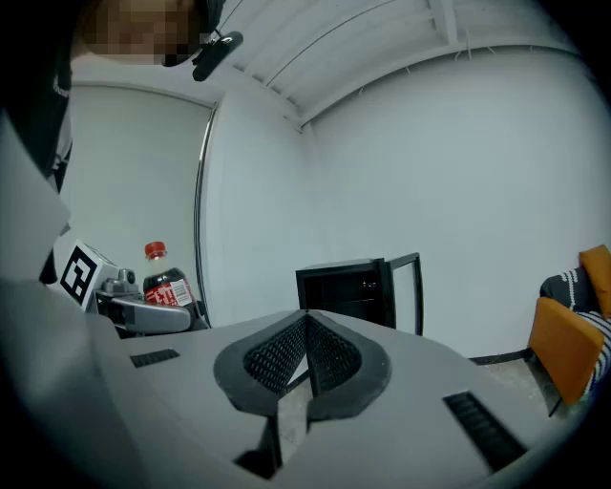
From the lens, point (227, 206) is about 860 mm away.
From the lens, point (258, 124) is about 1128 mm away.
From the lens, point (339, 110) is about 1306 mm away.
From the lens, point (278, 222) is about 1140 mm away.
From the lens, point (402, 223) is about 1023 mm away.
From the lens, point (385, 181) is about 1092 mm away.
